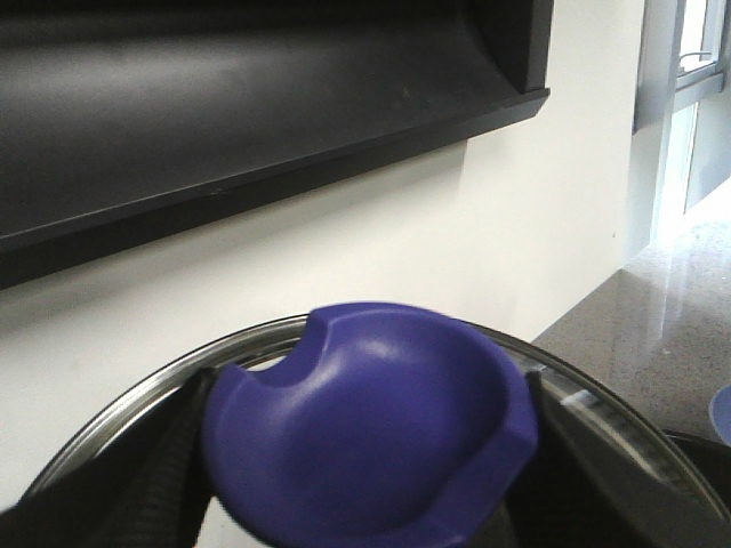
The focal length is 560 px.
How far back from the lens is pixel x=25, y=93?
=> The depth is 23.3 cm.
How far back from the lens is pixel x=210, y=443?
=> The depth is 9.4 cm.
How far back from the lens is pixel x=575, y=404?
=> The depth is 16.5 cm.
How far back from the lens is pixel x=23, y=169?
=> The depth is 22.4 cm.
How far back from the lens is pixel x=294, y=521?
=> The depth is 8.8 cm.
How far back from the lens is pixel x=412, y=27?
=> The depth is 40.1 cm.
